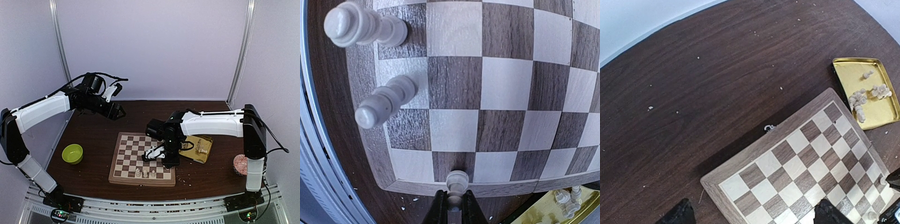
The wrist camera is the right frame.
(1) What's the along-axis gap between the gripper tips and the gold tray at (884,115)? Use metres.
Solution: 0.279 m along the approach axis.
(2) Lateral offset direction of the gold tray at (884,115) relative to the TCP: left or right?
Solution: Should be right.
